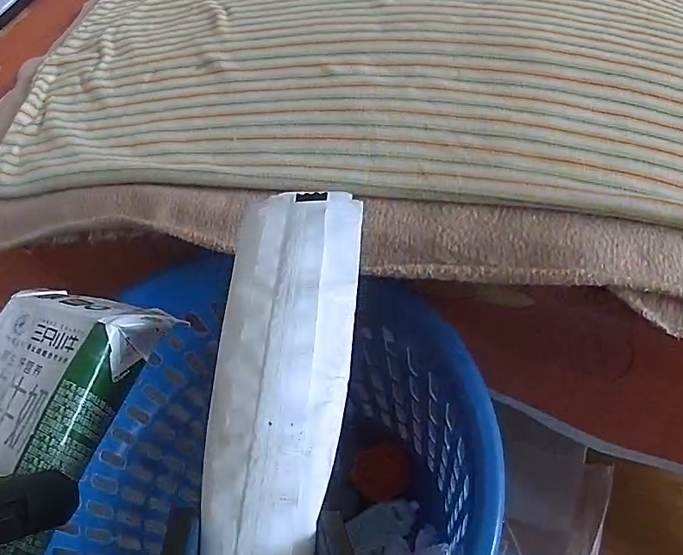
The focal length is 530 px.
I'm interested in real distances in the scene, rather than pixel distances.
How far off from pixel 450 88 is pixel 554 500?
0.334 m

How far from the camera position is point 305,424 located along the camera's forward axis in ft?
0.364

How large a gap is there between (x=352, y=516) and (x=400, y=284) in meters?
0.256

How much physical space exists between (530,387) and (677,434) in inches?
3.61

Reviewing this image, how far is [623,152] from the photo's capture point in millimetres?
185

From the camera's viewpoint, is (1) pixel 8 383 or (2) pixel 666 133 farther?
(2) pixel 666 133

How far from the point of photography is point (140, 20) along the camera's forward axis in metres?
0.327

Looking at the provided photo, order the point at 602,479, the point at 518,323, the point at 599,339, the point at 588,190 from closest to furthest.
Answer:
the point at 588,190 < the point at 599,339 < the point at 518,323 < the point at 602,479

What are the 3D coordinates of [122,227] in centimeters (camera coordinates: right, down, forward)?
(-9.4, -2.4, 21.7)

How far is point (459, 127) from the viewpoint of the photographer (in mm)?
206

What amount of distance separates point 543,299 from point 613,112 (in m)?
0.089

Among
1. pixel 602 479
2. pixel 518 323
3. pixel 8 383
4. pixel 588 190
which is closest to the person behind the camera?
pixel 8 383

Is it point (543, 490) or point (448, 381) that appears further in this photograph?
point (543, 490)

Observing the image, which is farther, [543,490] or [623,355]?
[543,490]

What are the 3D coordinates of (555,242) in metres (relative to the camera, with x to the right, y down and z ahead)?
(0.073, -0.014, 0.170)

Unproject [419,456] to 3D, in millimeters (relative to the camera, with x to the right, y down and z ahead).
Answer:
(60, 128, 372)

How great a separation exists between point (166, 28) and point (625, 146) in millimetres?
277

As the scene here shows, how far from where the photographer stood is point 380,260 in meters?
0.191

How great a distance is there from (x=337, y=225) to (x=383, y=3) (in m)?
0.183

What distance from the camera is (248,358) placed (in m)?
0.120

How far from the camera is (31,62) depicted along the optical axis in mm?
351

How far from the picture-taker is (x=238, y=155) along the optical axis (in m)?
0.223

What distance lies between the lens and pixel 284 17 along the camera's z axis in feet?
0.914
